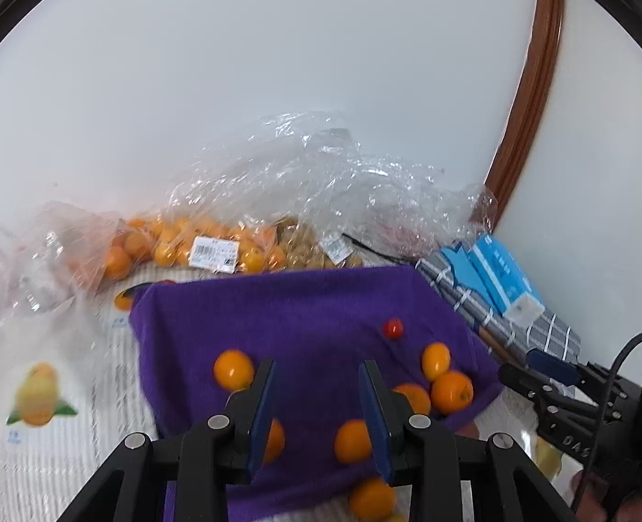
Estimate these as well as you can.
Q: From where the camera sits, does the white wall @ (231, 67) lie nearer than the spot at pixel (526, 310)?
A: yes
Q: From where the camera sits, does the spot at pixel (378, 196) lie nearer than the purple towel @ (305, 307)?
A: no
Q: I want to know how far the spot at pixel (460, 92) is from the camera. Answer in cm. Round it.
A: about 44cm
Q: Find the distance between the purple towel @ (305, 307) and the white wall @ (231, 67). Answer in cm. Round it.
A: about 32cm
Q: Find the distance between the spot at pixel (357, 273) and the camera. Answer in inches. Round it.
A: about 13in
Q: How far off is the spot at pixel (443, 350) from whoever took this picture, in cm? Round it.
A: about 26cm
